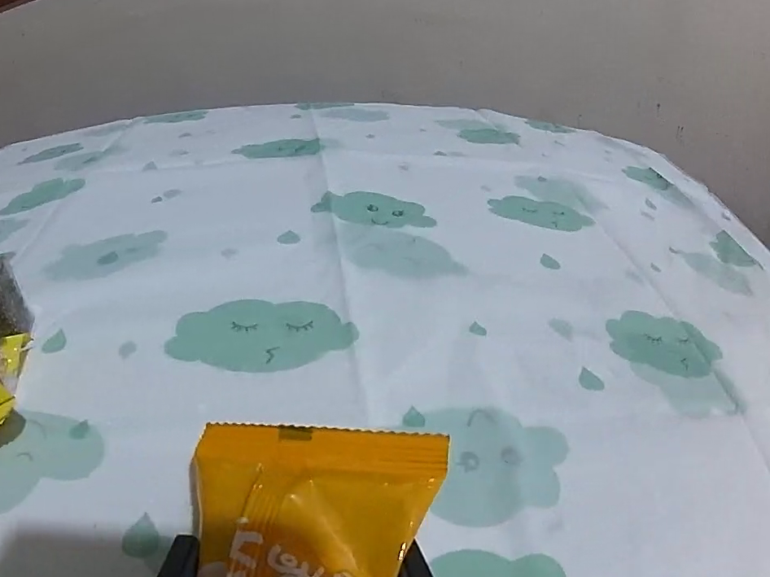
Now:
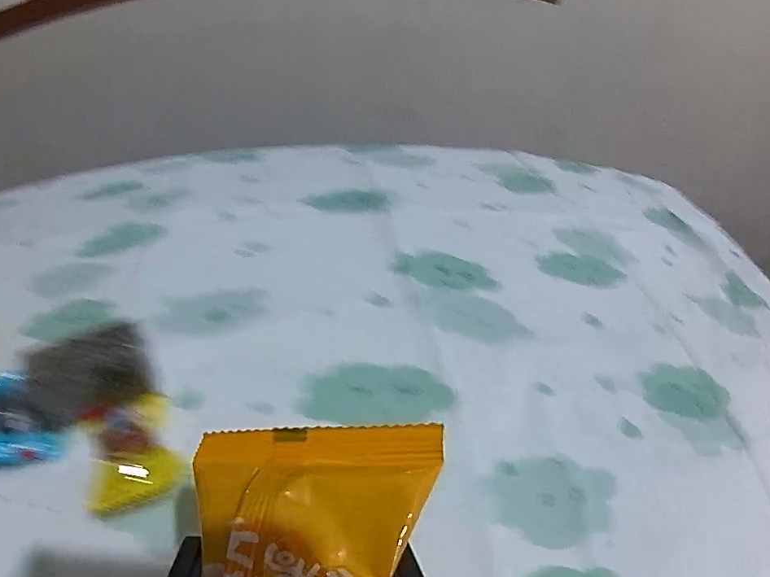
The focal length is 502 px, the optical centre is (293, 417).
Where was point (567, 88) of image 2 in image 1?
[555, 67]
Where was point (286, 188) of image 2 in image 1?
[222, 140]
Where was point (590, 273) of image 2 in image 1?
[552, 217]
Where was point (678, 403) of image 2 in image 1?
[655, 355]
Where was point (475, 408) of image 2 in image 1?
[383, 349]
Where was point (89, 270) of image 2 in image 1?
[5, 226]
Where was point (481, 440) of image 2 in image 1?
[385, 385]
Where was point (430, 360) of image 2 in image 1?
[337, 297]
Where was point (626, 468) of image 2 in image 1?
[583, 426]
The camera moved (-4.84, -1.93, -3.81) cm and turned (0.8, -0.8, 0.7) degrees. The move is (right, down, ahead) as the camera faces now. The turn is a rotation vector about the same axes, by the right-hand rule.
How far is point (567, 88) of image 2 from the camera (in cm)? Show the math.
Same point in image 1: (555, 67)
Lens distortion: too large to triangulate
Estimated depth ≈ 87.5 cm
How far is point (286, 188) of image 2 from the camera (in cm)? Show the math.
Same point in image 1: (222, 140)
Lens distortion: too large to triangulate
Estimated depth ≈ 39.1 cm
